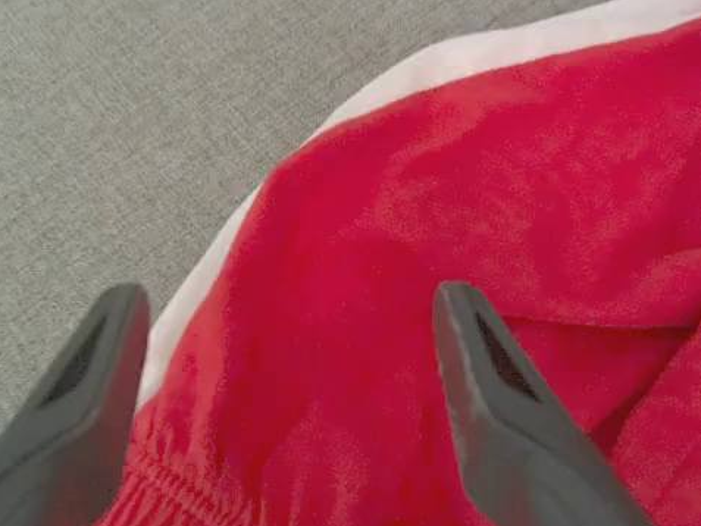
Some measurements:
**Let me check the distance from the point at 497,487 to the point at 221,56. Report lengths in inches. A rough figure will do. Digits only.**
7

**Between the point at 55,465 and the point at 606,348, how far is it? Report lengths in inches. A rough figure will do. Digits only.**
5

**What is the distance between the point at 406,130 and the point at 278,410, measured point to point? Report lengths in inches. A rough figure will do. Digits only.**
3

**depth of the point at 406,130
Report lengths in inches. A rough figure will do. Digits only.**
7

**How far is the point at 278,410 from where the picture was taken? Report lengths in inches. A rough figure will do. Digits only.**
6

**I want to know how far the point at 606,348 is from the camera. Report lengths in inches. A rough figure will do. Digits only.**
7

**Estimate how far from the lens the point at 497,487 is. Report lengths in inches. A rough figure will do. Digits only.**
3

